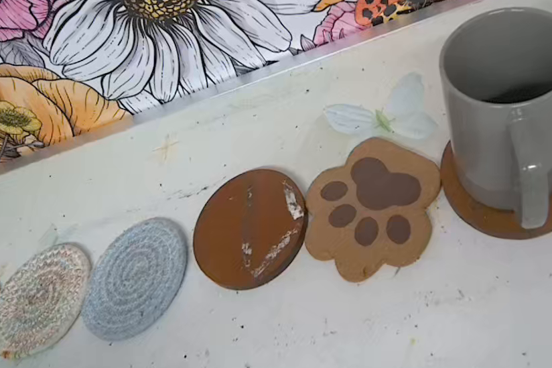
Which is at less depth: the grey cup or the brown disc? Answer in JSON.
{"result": "grey cup"}

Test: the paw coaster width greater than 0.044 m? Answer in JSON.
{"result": true}

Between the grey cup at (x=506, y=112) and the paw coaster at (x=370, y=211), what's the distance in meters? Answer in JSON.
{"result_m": 0.157}

